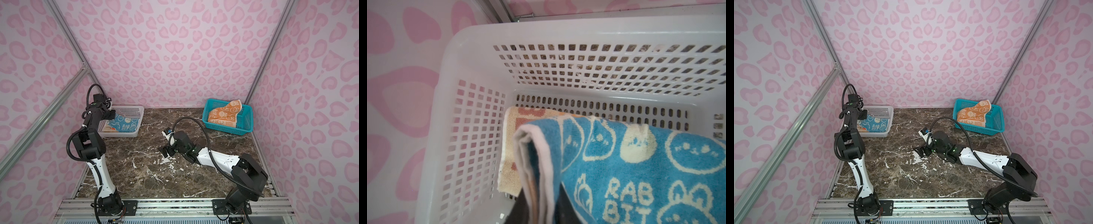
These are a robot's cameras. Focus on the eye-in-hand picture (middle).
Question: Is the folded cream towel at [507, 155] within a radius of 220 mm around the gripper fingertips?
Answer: Yes

